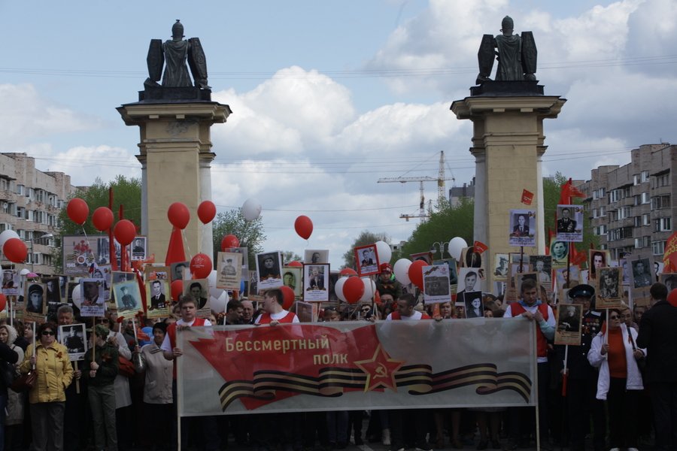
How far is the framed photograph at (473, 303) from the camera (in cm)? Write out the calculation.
Edge pixels: (473, 291), (473, 317)
Real size ≈ 36.3 cm
Size in pixels = 317 - 291 = 26 px
Focal length ≈ 1150 px
Depth = focal length · real size / size in pixels = 1150 · 36.3 / 26 = 1605.6 cm
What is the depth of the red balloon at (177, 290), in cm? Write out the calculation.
Edge pixels: (176, 279), (176, 301)
Real size ≈ 34.5 cm
Size in pixels = 301 - 279 = 22 px
Depth = focal length · real size / size in pixels = 1150 · 34.5 / 22 = 1803.4 cm
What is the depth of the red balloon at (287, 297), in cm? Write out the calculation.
Edge pixels: (285, 285), (289, 309)
Real size ≈ 36.2 cm
Size in pixels = √((289 - 285)² + (309 - 285)²) = 24 px
Depth = focal length · real size / size in pixels = 1150 · 36.2 / 24 = 1734.6 cm
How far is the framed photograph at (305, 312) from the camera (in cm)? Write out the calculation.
Edge pixels: (304, 301), (304, 322)
Real size ≈ 26.8 cm
Size in pixels = 322 - 301 = 21 px
Depth = focal length · real size / size in pixels = 1150 · 26.8 / 21 = 1467.6 cm
